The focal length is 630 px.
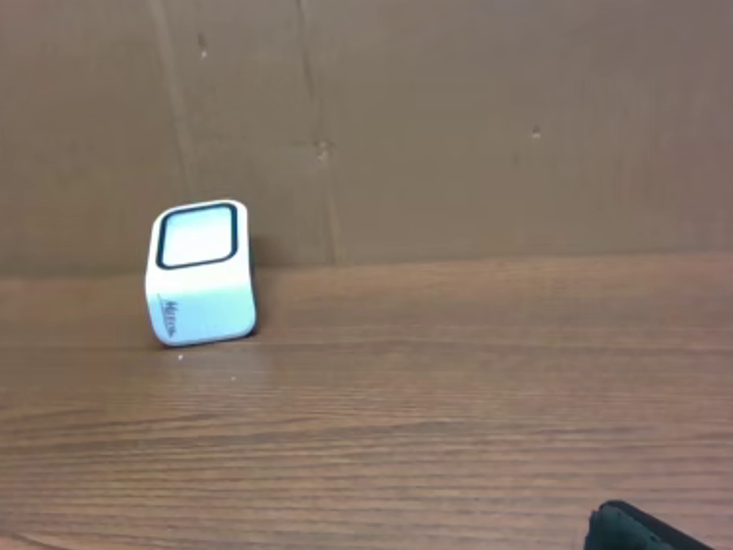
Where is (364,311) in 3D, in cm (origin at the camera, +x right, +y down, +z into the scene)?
(-0.3, 3.2, 55.2)

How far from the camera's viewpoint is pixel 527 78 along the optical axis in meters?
0.558

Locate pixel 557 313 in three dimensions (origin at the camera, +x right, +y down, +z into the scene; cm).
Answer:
(14.7, 3.1, 51.6)

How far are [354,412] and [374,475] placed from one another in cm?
6.3

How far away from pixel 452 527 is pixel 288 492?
9.3 cm

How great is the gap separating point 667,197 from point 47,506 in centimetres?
54.5

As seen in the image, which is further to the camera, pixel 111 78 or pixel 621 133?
pixel 111 78

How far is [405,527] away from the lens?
327 mm

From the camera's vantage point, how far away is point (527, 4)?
21.03 inches

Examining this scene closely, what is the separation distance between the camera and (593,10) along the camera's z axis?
20.82 inches

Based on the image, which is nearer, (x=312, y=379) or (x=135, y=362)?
(x=312, y=379)

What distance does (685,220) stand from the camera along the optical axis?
587mm

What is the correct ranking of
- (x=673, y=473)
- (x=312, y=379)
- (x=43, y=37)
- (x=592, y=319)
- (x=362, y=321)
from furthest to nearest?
(x=43, y=37)
(x=362, y=321)
(x=592, y=319)
(x=312, y=379)
(x=673, y=473)

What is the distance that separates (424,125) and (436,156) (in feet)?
0.101

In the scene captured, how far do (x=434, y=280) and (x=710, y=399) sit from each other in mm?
250

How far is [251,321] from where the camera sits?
1.721 ft

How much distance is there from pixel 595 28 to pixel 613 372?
0.279 meters

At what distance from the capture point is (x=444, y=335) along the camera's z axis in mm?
504

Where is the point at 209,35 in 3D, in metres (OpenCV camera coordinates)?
(-0.148, -0.224, 0.584)

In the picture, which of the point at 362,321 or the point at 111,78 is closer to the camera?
the point at 362,321

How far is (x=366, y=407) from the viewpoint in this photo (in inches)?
16.77

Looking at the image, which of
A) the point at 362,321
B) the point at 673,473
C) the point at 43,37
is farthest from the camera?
the point at 43,37

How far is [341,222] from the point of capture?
0.642 meters
